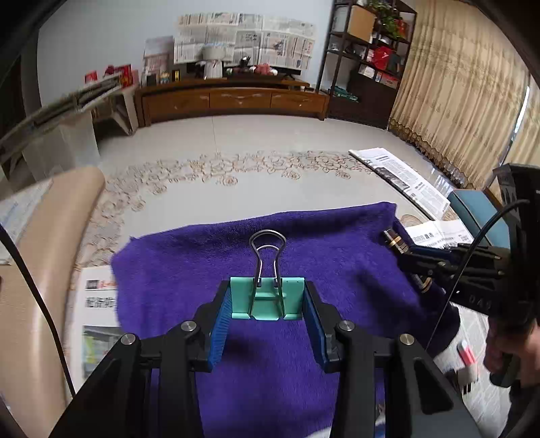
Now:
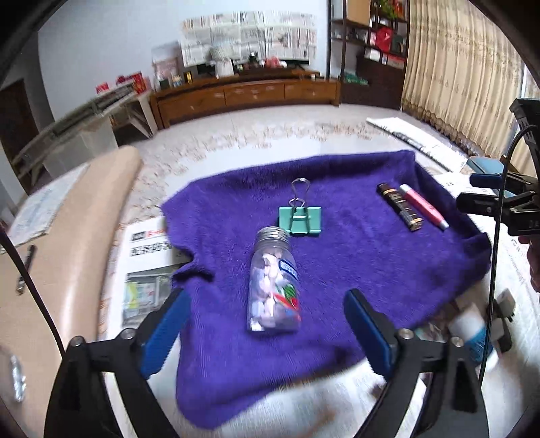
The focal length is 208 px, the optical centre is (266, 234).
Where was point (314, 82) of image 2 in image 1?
[302, 93]
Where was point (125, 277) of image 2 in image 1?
[82, 329]
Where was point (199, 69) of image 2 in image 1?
[188, 68]
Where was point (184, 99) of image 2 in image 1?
[168, 98]
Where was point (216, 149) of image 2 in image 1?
[178, 181]
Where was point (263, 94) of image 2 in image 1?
[249, 101]
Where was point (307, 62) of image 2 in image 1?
[299, 72]
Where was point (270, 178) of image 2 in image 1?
[225, 238]
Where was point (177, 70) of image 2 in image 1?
[166, 66]
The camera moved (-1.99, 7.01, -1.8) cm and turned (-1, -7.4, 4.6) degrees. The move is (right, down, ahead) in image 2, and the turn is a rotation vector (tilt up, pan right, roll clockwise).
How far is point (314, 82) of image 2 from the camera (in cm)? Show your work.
In image 1: (302, 93)
Lens distortion: too large to triangulate
Depth ≈ 158.2 cm
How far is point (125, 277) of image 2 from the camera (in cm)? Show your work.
In image 1: (82, 329)
Lens distortion: too large to triangulate
Depth ≈ 18.7 cm
